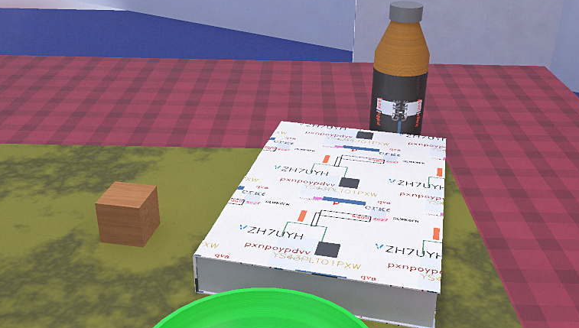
Query: Next, the distance between the surface at <53, 146> and the block seen at <128, 214>. I need it in inches. Round it. Return JSON.
Result: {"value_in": 8}
Query: Taking 10 inches as the threshold, is the bottle seen at <400, 73> beyond it from the camera? Return JSON.
Result: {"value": true}
Query: Guess how far the block seen at <128, 214> is from the lens. I need it in inches. Round it. Return JSON.
Result: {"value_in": 18}
Query: Distance from camera to the book seen at <336, 223>: does it exceed 10 inches? Return JSON.
Result: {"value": true}
